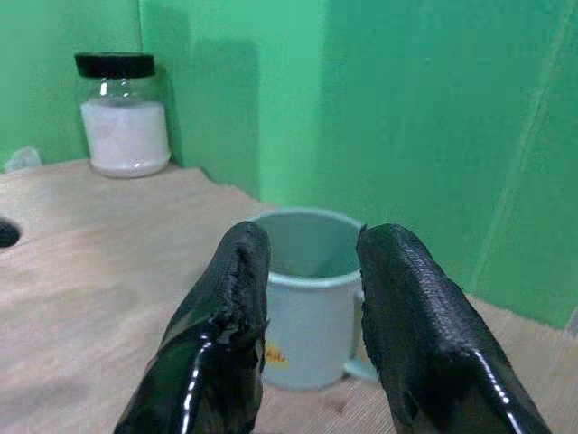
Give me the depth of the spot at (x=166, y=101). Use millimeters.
The camera is 521 millimeters from the spot at (x=166, y=101).
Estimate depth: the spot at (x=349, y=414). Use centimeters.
The camera is 19.1 centimeters from the spot at (x=349, y=414).
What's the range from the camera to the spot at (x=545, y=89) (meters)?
About 0.214 meters.
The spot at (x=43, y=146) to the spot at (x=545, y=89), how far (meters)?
About 0.591 meters apart.
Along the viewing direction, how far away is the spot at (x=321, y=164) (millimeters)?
I'd say 356 millimeters.
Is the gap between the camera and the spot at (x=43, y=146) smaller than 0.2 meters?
nope
